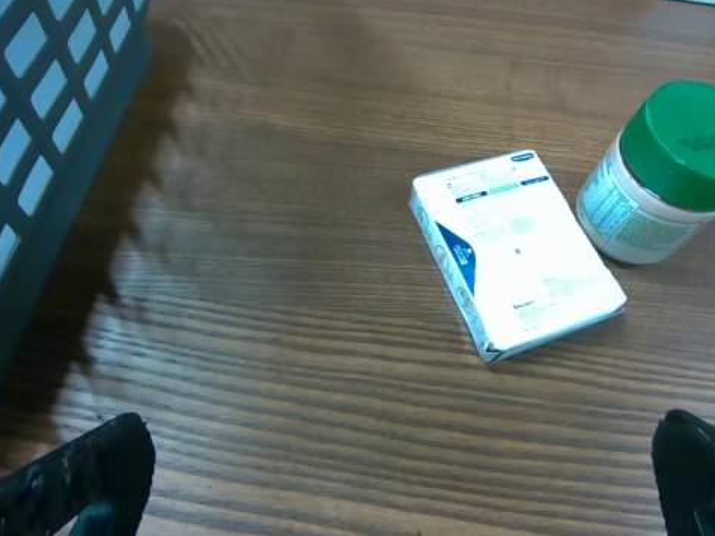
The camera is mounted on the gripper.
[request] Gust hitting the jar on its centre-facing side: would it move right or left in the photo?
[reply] right
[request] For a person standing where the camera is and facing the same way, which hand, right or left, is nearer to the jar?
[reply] right
